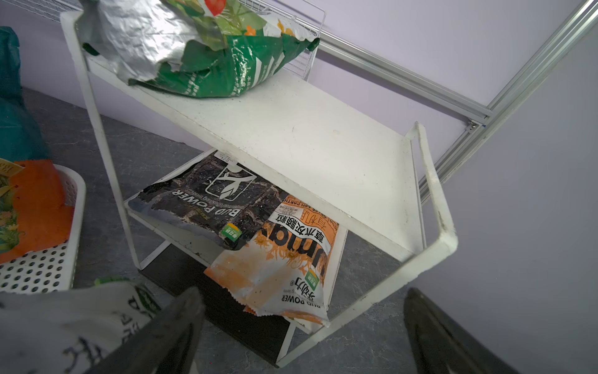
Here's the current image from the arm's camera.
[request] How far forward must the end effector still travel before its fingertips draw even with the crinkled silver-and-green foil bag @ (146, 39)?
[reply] 8.8 cm
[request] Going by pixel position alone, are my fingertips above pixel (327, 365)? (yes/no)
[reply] yes
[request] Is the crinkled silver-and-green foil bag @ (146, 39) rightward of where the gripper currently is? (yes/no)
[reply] no
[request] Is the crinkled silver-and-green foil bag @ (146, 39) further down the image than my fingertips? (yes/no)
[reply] no
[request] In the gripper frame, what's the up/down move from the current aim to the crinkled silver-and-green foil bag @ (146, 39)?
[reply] up by 10.4 cm
